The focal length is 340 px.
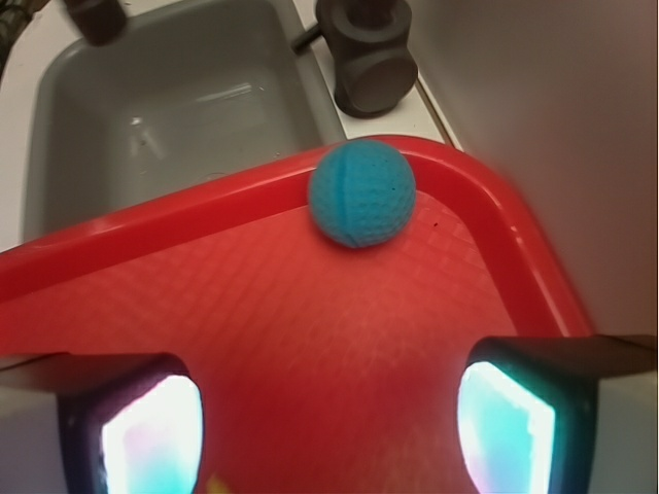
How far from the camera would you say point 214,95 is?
26.3 cm

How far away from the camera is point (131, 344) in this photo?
14.9 centimetres
